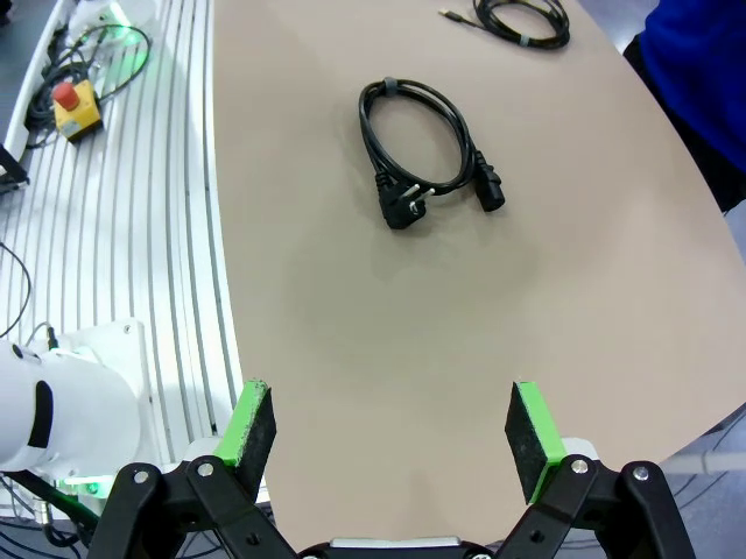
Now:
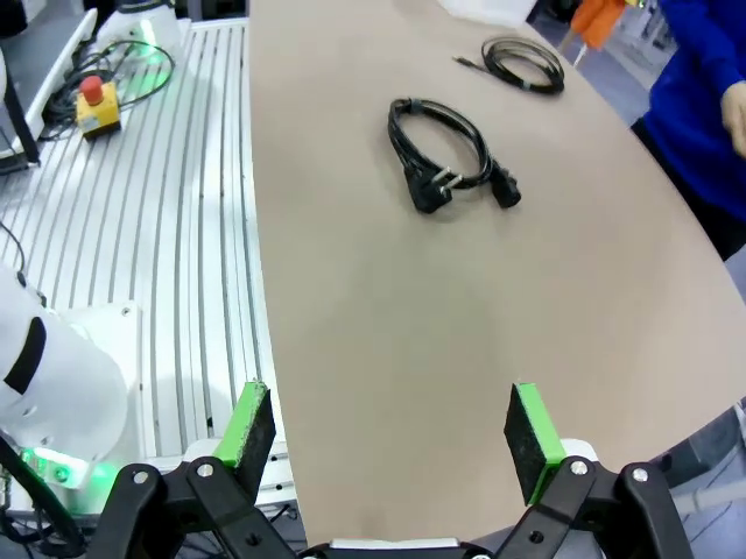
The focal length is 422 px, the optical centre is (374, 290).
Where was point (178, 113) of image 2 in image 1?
[159, 99]
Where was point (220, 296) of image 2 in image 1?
[213, 302]
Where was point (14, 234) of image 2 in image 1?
[17, 256]
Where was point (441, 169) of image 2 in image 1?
[412, 182]
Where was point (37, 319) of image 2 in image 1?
[42, 383]
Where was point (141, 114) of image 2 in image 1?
[122, 105]
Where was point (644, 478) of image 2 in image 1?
on the gripper
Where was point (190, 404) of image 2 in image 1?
[195, 412]
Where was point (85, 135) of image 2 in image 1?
[69, 139]
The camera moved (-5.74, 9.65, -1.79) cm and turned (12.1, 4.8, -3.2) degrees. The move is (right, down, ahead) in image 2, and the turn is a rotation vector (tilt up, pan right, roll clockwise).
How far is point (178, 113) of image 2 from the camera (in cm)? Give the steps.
Same point in image 1: (159, 99)
Lens distortion: too large to triangulate
Estimated depth ≈ 64.9 cm
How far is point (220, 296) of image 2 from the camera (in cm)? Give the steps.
Same point in image 1: (213, 302)
Lens distortion: too large to triangulate
Estimated depth ≈ 48.0 cm
